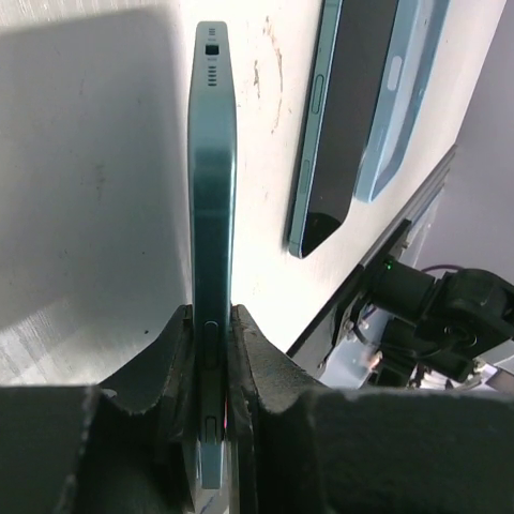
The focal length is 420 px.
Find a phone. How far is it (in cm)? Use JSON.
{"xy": [211, 133], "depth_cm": 7.0}
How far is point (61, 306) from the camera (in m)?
0.124
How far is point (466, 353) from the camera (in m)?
0.437
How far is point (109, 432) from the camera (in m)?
0.040
